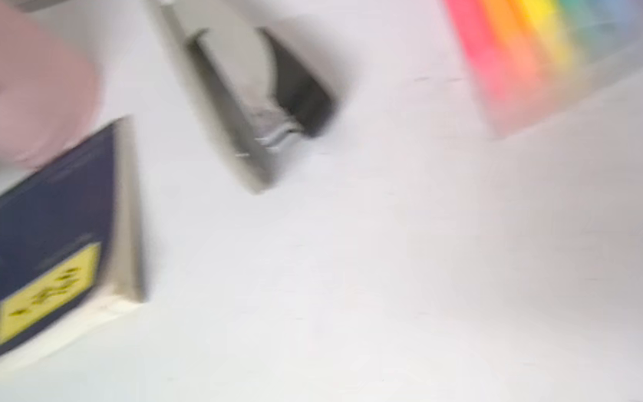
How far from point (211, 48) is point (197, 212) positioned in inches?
3.44

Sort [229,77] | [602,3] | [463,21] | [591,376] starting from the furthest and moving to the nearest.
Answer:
[229,77], [463,21], [602,3], [591,376]

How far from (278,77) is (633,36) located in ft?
0.57

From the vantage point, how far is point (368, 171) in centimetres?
27.0

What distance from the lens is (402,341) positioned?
22.8 cm

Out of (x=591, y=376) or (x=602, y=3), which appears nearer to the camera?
(x=591, y=376)

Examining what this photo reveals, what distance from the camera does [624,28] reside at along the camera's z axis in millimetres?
230

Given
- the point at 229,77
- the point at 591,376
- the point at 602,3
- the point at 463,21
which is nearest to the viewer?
the point at 591,376

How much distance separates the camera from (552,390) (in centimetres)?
18.8

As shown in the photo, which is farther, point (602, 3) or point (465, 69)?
point (465, 69)

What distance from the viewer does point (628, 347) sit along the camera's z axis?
0.18 m

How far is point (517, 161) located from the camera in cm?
23.2

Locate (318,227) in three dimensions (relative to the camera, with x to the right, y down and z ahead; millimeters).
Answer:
(0, 14, 272)

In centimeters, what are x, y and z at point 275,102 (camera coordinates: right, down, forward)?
(-2.1, -4.5, 28.8)

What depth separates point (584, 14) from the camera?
0.763 ft

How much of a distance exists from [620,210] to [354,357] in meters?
0.13

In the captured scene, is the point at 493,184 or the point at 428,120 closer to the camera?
the point at 493,184

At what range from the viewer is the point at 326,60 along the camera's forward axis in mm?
311

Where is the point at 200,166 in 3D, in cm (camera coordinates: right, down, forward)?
(-6.8, -1.6, 32.7)

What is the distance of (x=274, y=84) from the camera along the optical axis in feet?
0.96

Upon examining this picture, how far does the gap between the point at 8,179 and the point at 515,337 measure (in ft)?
1.21

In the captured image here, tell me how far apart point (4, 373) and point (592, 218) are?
0.35 meters

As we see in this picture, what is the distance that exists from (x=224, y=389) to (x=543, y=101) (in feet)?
0.67
